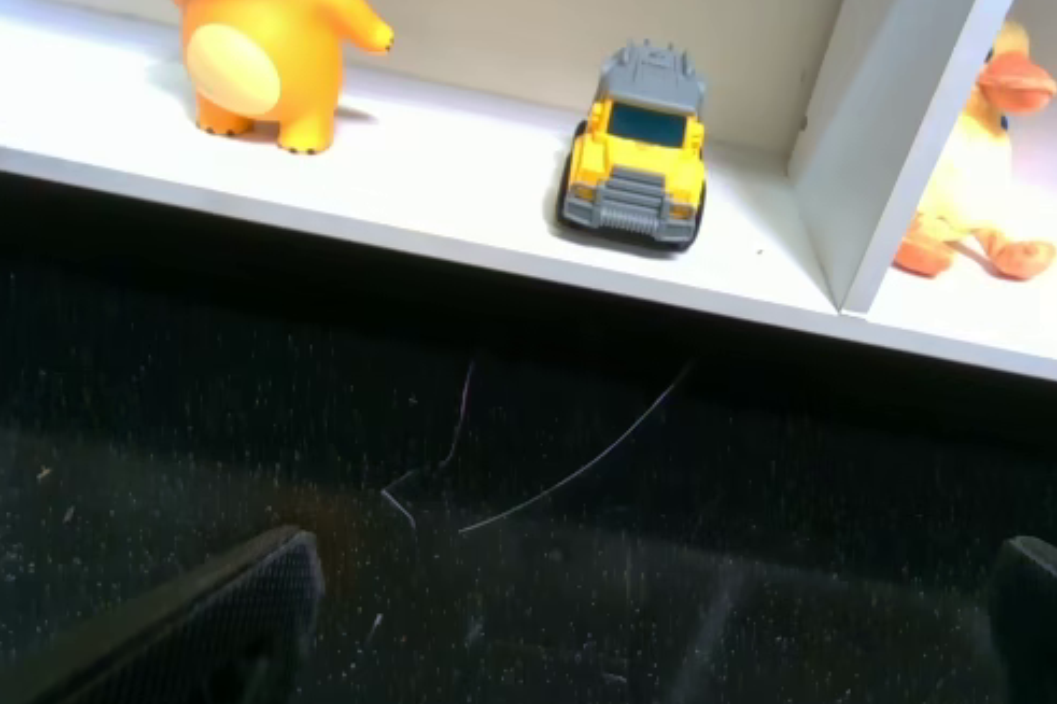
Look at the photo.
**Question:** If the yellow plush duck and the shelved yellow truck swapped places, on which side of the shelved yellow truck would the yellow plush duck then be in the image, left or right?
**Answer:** left

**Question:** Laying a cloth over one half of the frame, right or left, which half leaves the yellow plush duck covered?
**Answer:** right

